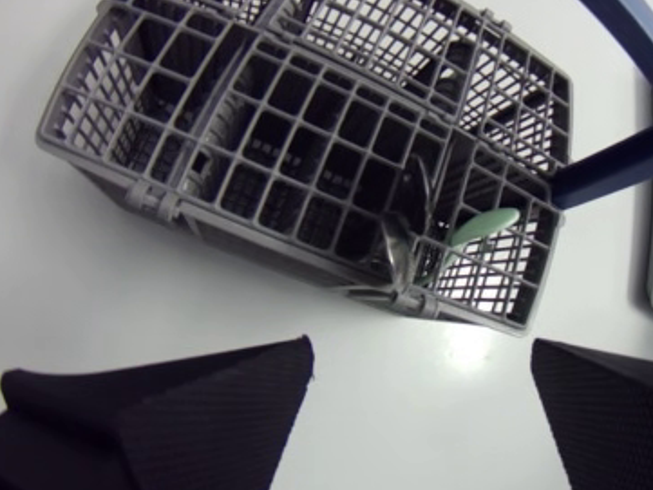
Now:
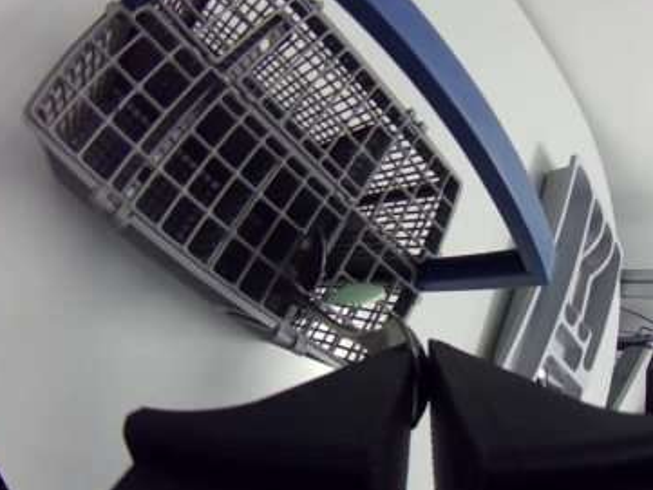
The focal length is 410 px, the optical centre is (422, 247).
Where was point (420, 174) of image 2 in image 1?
[520, 82]
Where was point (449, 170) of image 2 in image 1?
[552, 68]
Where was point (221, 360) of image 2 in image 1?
[349, 351]
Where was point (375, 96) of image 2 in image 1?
[439, 6]
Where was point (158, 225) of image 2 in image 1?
[215, 204]
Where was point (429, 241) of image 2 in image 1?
[555, 151]
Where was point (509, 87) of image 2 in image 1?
out of view
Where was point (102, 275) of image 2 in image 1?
[195, 290]
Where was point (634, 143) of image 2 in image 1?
out of view
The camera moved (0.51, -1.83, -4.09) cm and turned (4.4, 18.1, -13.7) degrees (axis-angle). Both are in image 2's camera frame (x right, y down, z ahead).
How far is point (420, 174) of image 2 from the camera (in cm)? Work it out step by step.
In image 1: (520, 82)
Lens distortion: too large to triangulate
Estimated depth ≈ 25.1 cm
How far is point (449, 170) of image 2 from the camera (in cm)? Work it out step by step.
In image 1: (552, 68)
Lens distortion: too large to triangulate
Estimated depth ≈ 26.4 cm
